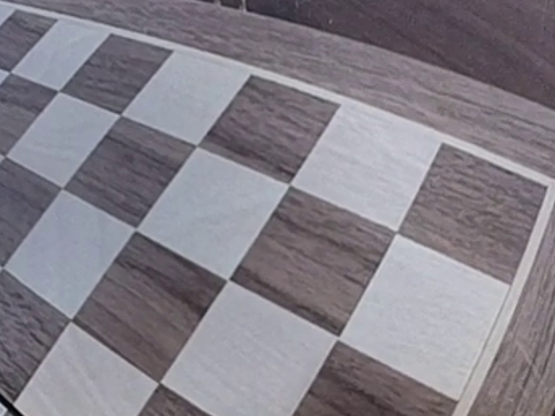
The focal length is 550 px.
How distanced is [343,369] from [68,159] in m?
0.103

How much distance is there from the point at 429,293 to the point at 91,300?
0.084 m

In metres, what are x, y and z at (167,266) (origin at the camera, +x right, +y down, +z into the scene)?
(-0.028, 0.015, 0.137)

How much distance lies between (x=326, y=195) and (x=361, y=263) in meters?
0.021

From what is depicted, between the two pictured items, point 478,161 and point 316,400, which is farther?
point 478,161

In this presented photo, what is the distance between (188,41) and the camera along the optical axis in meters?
0.178

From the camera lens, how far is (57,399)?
123 mm

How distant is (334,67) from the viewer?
0.531 ft

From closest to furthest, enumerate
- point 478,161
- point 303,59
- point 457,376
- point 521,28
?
point 457,376 → point 478,161 → point 303,59 → point 521,28

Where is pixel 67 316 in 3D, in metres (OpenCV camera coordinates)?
(-0.054, 0.028, 0.134)

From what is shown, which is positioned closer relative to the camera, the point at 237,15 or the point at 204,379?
the point at 204,379

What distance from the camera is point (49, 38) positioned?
0.195 m

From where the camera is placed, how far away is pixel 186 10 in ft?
0.612

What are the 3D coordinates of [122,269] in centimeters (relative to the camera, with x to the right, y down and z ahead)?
(-4.0, 1.6, 13.8)

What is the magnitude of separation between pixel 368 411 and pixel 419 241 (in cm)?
4.2

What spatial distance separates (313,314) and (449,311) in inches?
1.24

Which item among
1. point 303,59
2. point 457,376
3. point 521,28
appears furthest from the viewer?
point 521,28

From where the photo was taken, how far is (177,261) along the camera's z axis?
0.137 m

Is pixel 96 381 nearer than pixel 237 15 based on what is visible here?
Yes

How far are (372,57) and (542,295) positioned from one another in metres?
0.085

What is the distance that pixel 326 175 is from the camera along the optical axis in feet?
0.470

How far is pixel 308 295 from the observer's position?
128mm

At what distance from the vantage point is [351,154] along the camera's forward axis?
14.5 cm
